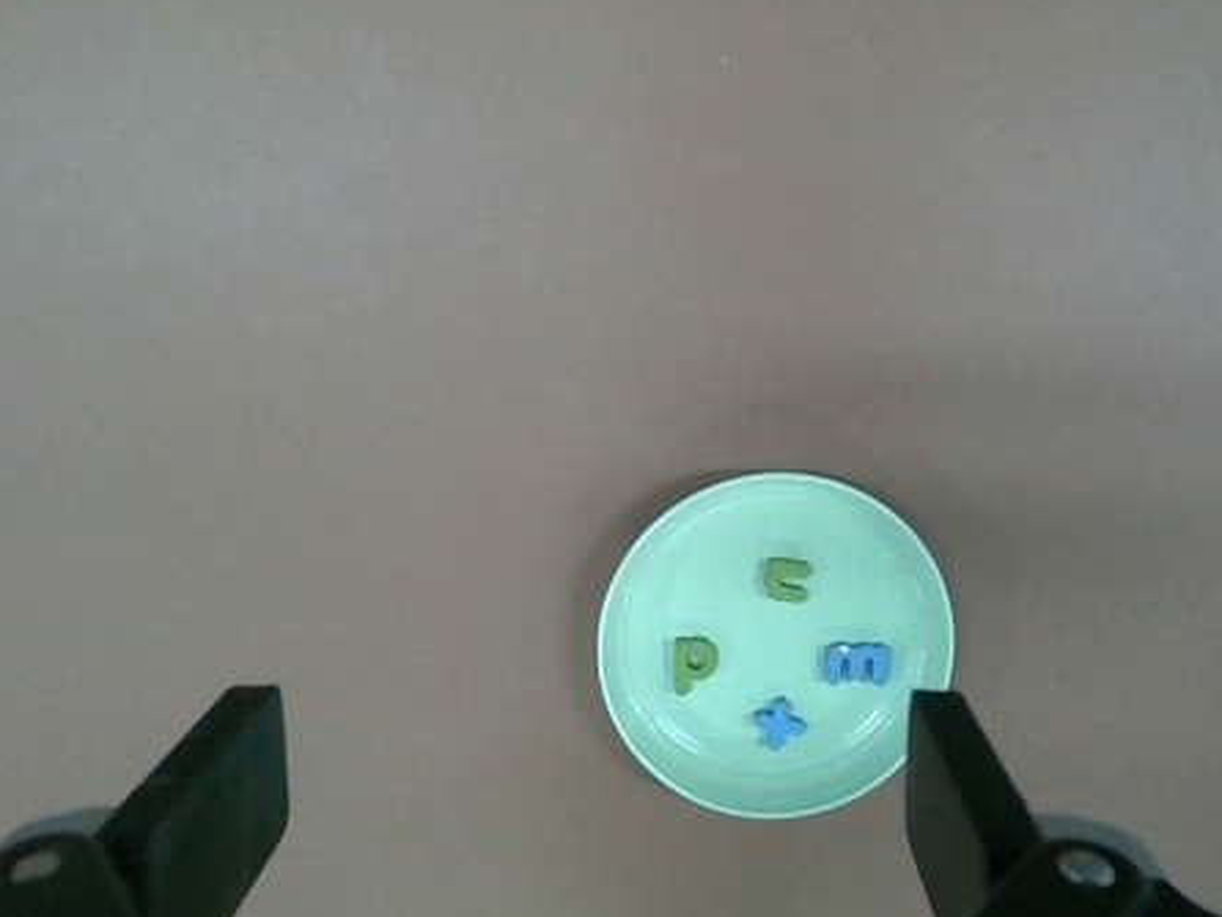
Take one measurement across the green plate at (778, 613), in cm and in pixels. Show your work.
Actual span ≈ 19.6 cm
Opposite edges: (687, 794), (858, 493)
Apparent span = sqrt((858 - 687)^2 + (794 - 493)^2) = 346 px
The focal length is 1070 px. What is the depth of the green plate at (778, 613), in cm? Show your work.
Distance from the camera = focal length * actual span / apparent span = 1070 * 19.6 / 346 = 60.6 cm
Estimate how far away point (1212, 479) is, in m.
0.625
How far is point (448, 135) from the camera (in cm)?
58.5
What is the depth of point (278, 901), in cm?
61.8
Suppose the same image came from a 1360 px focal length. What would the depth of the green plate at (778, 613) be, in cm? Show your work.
Distance from the camera = focal length * actual span / apparent span = 1360 * 19.6 / 346 = 77.0 cm
